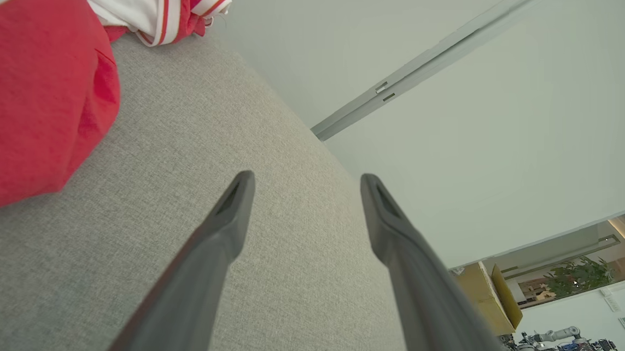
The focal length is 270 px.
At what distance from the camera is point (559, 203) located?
907 mm

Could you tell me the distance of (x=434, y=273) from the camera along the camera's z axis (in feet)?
0.232

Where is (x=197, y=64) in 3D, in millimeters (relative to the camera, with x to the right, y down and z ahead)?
(-117, -113, 261)

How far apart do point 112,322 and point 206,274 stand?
0.335ft

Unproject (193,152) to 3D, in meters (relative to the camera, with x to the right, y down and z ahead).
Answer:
(-0.094, -0.018, 0.206)

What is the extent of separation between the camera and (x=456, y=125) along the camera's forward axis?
2.478ft

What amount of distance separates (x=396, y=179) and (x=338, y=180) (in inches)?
20.91

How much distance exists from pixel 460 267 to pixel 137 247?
1321 mm

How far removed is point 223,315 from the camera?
17.3 centimetres

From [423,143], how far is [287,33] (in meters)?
0.495

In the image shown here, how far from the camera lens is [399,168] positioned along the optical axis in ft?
2.848

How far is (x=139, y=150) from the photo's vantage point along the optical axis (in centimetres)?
16.9

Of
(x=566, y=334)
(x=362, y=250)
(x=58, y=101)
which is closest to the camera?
(x=58, y=101)

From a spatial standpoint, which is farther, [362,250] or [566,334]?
[566,334]

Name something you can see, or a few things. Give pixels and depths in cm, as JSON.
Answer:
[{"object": "cardboard box", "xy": [488, 299], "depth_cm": 108.2}, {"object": "garment", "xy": [20, 88], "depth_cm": 9.4}]

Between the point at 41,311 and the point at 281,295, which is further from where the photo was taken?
the point at 281,295

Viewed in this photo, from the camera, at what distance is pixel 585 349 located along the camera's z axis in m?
2.260

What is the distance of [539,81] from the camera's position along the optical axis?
647mm
